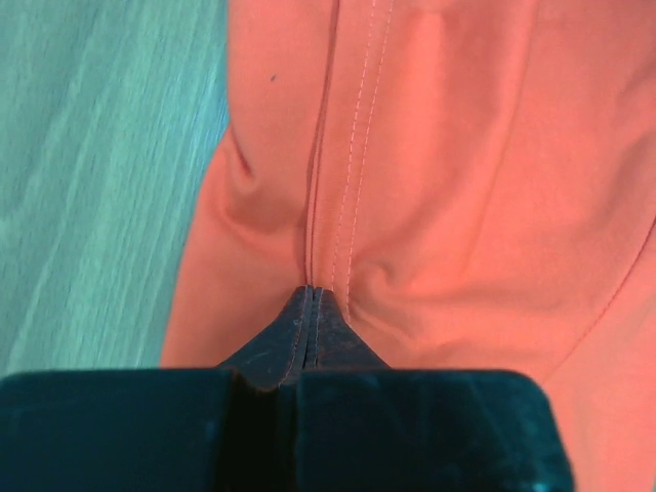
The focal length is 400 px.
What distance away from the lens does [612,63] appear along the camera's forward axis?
0.517 ft

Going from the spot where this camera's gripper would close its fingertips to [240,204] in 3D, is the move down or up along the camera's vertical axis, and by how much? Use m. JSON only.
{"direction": "up", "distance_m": 0.033}

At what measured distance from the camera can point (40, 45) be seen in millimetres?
139

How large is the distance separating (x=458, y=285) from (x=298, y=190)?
7.0 cm

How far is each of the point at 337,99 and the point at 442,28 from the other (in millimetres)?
49

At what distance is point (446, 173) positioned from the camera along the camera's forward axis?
0.150 meters

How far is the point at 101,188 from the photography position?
5.64 inches

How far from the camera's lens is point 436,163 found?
0.492 feet

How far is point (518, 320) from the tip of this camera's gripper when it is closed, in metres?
0.077

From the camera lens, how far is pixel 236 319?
0.147 metres

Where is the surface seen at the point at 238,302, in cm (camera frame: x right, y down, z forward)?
(-3.4, 1.9, 14.6)

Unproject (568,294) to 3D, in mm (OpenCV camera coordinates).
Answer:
(91, 16, 153)

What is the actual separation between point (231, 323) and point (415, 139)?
0.315ft

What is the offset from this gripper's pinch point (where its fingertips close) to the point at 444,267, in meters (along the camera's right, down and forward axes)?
(0.048, -0.011, 0.000)

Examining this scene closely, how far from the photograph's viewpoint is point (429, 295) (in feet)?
0.492

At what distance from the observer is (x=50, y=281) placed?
0.464 ft

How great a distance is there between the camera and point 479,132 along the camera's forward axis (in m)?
0.149

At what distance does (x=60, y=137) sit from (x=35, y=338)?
0.072 meters

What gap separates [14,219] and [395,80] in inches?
5.69

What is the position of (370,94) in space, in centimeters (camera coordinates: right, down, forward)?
(1.5, -5.7, 14.6)

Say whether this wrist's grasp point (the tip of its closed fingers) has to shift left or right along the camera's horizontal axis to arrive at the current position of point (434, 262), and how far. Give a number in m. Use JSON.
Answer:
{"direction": "right", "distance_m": 0.044}

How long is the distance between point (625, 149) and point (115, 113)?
0.197 metres
